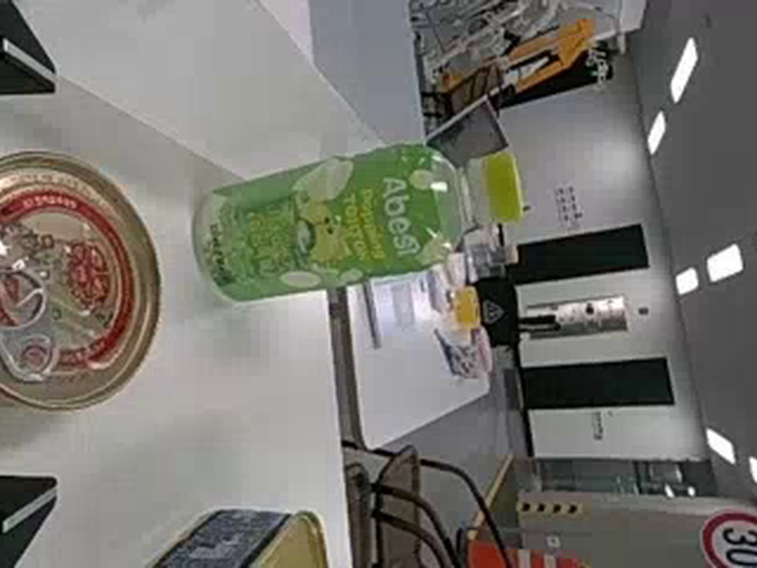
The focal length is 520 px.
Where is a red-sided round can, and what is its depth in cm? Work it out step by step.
Pixel: (20, 266)
Opposite edges: (20, 155), (20, 403)
Span in the image = 403 - 155 = 248 px
Real span ≈ 6.9 cm
Distance from the camera = focal length * real span / span in the image = 520 * 6.9 / 248 = 14.5 cm
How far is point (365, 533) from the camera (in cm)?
129.8
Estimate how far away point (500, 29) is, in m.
4.098
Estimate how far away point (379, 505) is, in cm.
138.2
